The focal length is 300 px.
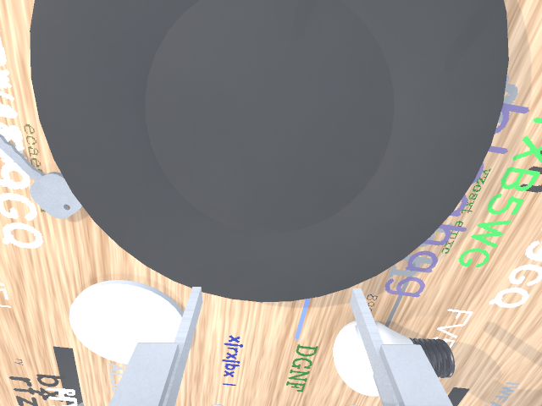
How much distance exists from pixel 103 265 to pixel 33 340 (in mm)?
108

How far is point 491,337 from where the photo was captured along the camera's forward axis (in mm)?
244

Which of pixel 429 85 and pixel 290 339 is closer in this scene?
pixel 429 85

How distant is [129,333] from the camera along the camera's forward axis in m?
0.235

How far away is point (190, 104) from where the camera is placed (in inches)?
6.27

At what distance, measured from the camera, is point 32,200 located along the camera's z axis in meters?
0.188

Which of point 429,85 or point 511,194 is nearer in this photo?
point 429,85

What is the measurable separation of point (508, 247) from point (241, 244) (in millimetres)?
182

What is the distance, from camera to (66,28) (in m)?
0.136

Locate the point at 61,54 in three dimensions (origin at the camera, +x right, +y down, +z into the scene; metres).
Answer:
(-0.099, -0.070, 0.141)

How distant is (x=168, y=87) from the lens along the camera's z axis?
15.5cm

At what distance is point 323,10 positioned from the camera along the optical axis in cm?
14.1

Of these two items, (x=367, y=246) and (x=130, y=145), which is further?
(x=367, y=246)

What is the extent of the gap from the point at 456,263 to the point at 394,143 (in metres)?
0.107

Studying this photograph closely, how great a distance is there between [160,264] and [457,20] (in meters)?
0.207

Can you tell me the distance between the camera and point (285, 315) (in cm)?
23.3

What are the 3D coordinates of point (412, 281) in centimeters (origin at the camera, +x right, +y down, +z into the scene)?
(10.3, 5.7, 21.8)
